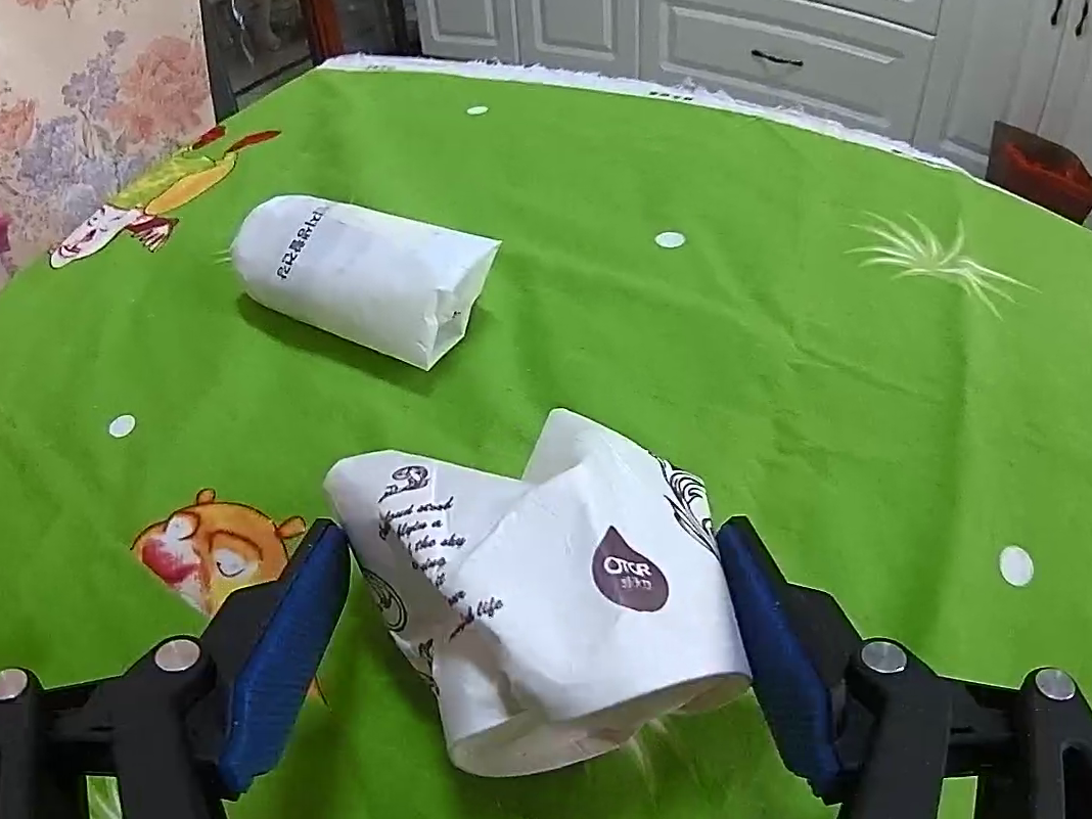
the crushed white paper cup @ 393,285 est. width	4 centimetres.
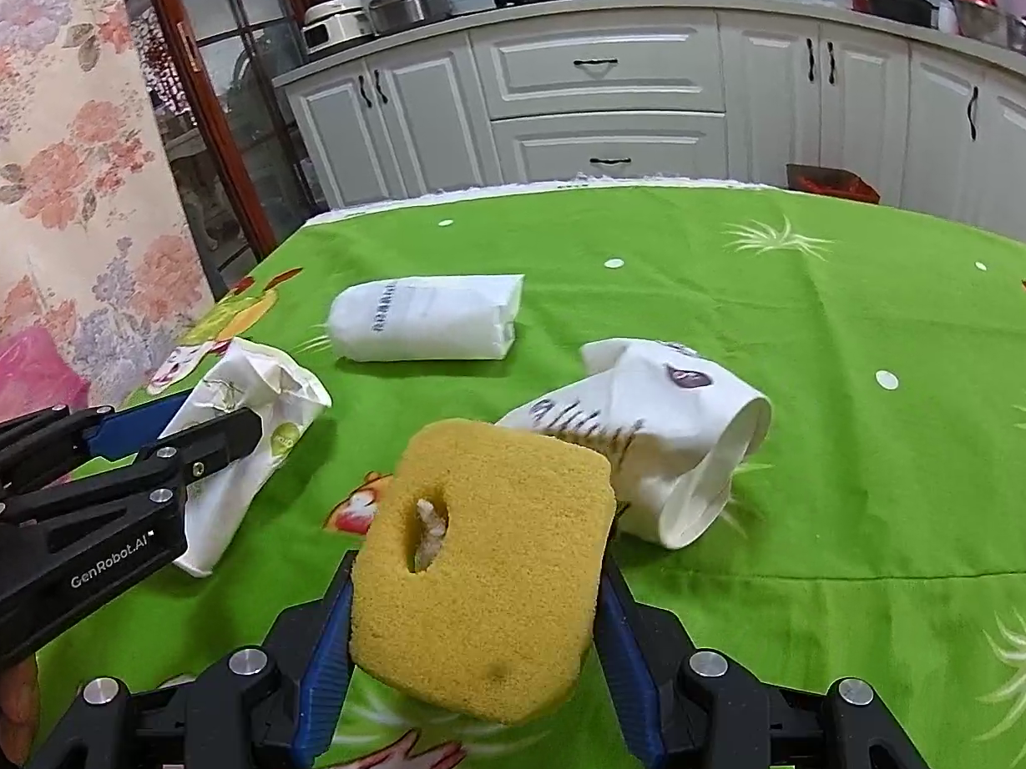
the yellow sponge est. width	5 centimetres.
